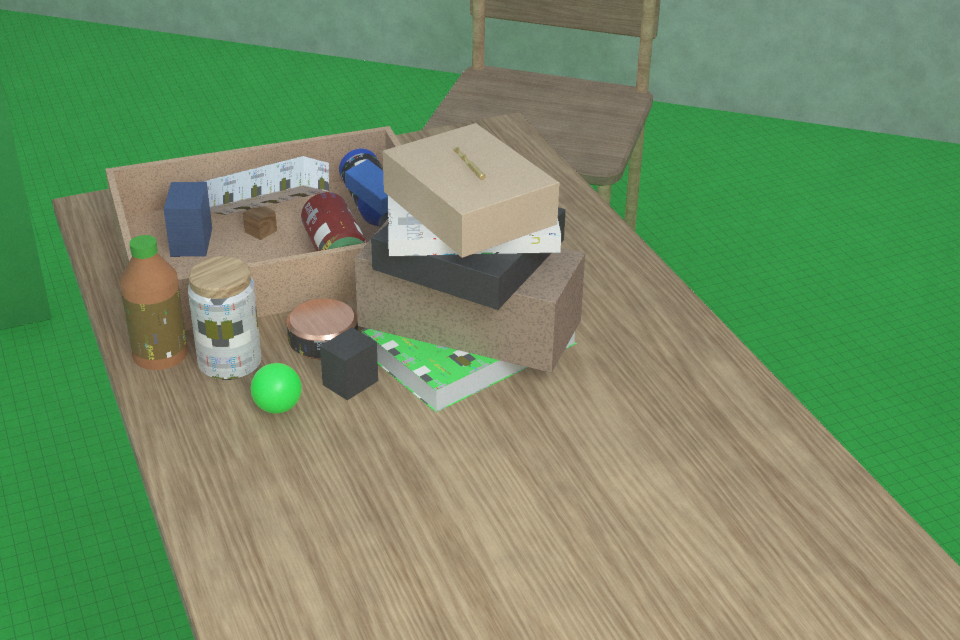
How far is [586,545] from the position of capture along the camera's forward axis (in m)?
1.378

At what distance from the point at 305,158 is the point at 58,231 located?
1840 mm

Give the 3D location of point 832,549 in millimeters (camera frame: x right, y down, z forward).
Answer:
(357, 232, 1377)

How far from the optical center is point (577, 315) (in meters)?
1.614

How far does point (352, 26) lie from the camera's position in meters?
4.156

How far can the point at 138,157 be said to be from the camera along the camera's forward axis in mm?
3692

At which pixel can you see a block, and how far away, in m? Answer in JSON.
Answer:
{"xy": [349, 363], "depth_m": 1.537}

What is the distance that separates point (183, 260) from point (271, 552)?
55.8cm

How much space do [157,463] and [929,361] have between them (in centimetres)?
202.3

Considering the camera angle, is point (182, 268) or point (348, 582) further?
point (182, 268)

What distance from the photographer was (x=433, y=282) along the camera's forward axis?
4.952ft

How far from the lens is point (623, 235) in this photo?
73.21 inches

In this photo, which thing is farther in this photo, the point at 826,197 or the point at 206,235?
the point at 826,197

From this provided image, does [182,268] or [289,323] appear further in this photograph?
[182,268]

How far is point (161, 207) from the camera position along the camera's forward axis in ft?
6.206

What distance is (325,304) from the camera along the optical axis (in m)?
1.657

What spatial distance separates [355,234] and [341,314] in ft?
0.461

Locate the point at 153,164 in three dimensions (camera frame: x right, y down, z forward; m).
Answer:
(-0.445, -0.212, 1.852)
